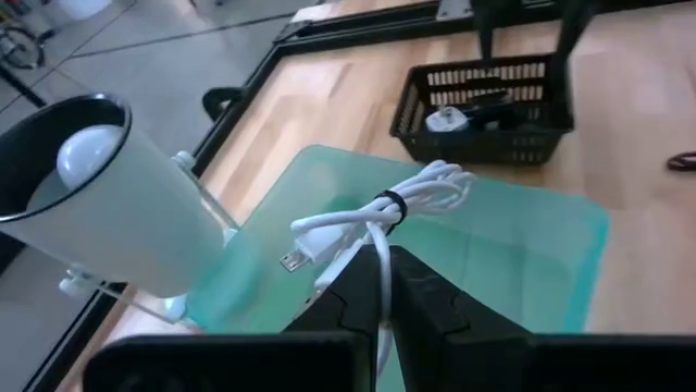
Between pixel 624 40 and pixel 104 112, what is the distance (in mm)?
513

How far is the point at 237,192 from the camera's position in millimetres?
451

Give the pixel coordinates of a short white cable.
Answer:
(374, 218)

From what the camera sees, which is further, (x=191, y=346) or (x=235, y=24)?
(x=235, y=24)

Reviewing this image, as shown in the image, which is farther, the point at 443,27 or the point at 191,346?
the point at 443,27

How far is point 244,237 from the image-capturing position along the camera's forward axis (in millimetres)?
355

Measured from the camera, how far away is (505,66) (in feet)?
1.165

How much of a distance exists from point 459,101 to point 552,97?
0.091 m

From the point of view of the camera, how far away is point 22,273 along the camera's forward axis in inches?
72.64

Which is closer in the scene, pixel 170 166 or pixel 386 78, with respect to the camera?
pixel 170 166

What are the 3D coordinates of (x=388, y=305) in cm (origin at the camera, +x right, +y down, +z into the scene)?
(1.0, 2.8, 9.3)

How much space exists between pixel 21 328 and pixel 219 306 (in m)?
1.959

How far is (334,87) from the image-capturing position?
519mm

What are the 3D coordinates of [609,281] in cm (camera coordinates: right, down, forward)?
(18.5, 5.9, 25.0)

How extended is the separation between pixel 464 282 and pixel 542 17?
0.384 meters

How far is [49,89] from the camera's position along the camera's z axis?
330.9 cm

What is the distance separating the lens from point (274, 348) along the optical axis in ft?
0.113

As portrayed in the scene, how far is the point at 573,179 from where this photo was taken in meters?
0.308
